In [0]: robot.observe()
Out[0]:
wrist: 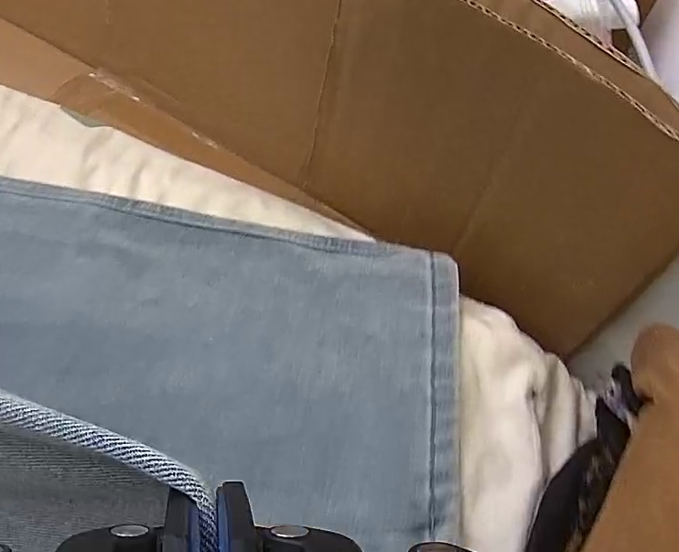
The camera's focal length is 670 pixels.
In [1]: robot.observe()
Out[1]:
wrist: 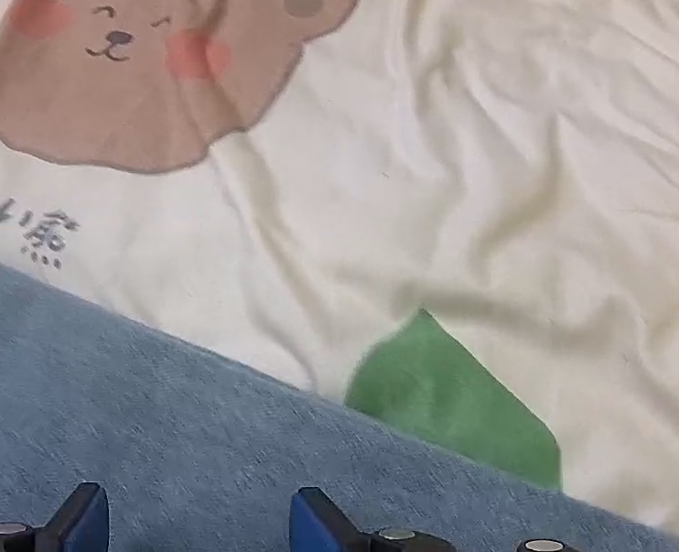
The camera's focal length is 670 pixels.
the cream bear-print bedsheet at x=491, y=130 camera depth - 263 millimeters
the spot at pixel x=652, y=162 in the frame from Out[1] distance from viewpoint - 251 millimeters
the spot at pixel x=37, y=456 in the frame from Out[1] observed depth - 184 millimeters
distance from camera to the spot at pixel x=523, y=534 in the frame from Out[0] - 359 millimeters
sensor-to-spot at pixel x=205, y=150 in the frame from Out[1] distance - 263 millimeters
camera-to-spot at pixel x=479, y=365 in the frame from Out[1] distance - 201 millimeters
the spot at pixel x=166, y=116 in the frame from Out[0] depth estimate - 519 millimeters
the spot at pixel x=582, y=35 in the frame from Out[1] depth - 305 millimeters
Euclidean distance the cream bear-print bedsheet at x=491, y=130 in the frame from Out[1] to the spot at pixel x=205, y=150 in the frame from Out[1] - 114 millimeters
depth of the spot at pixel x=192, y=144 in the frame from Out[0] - 507 millimeters
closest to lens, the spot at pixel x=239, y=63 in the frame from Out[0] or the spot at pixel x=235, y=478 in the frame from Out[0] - The spot at pixel x=235, y=478 in the frame from Out[0]
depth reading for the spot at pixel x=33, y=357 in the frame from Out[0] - 344 millimeters
